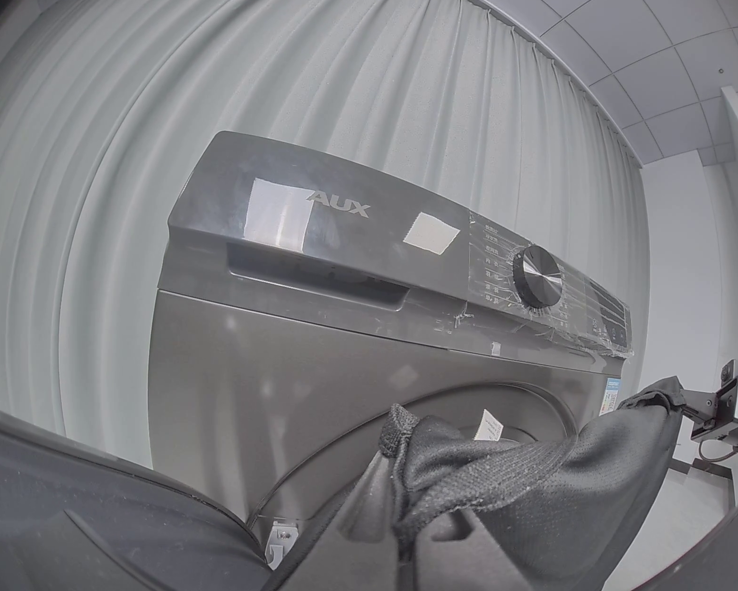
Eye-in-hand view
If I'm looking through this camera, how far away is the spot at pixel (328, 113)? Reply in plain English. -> It's roughly 70.7 cm from the lens.
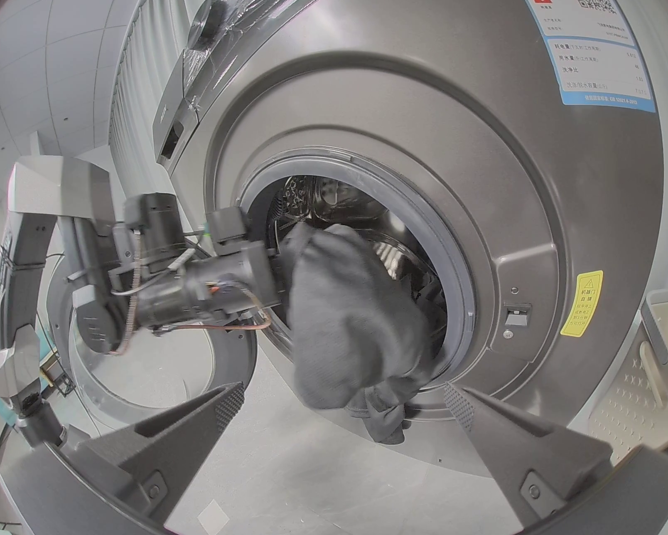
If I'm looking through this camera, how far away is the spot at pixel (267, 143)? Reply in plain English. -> It's roughly 19.0 cm from the lens.
